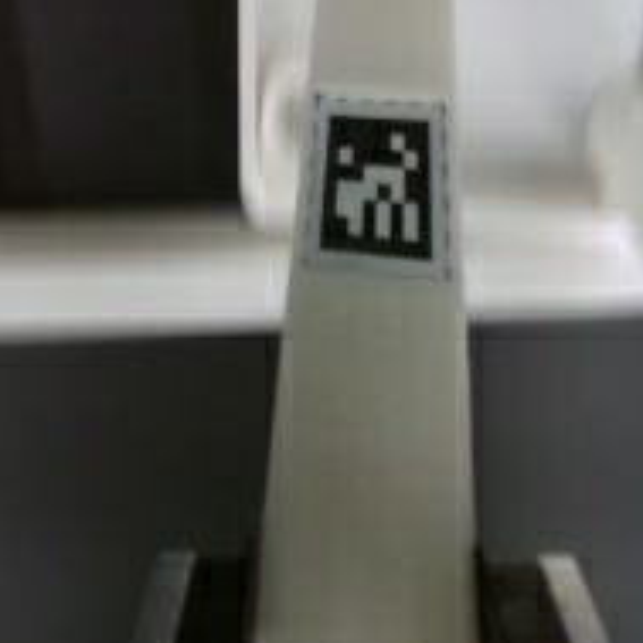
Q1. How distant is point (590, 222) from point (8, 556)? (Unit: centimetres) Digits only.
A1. 34.6

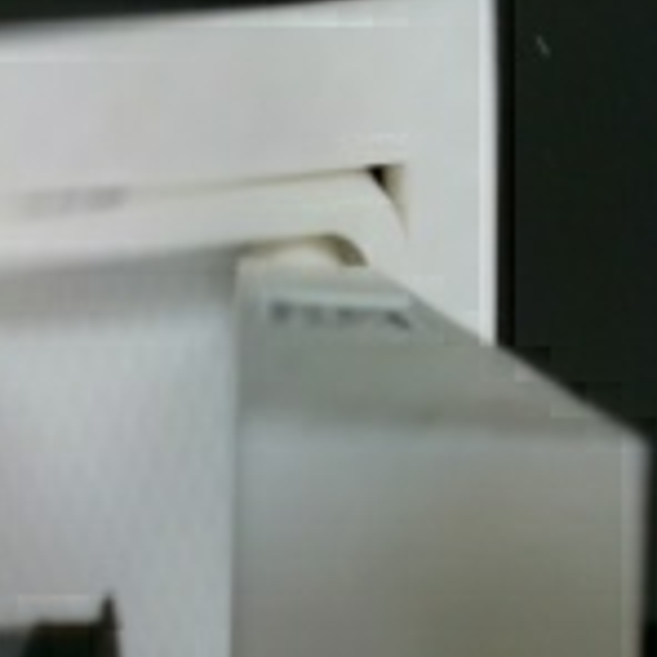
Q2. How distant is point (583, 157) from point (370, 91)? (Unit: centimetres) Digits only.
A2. 7.0

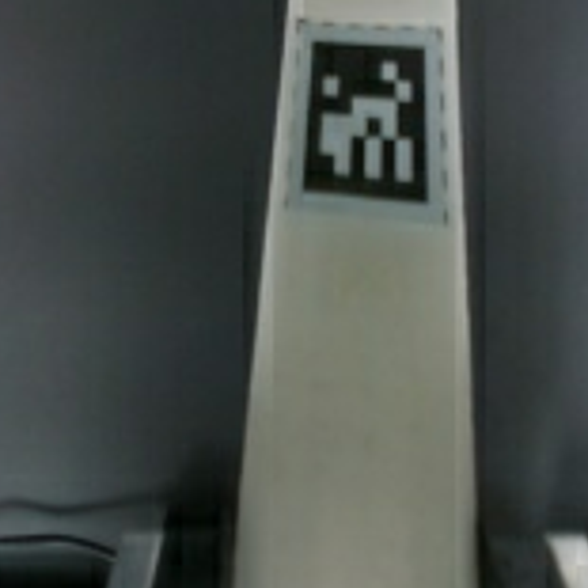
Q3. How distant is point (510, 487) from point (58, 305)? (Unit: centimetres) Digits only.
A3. 29.3

